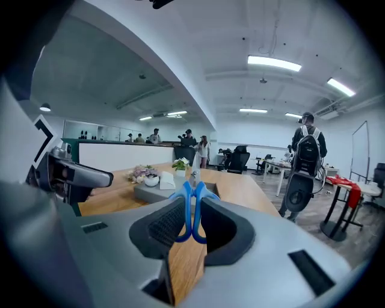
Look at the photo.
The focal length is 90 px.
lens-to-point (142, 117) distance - 544 cm
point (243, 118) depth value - 442 cm
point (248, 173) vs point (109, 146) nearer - point (109, 146)
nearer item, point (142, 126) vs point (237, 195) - point (237, 195)
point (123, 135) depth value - 480 cm
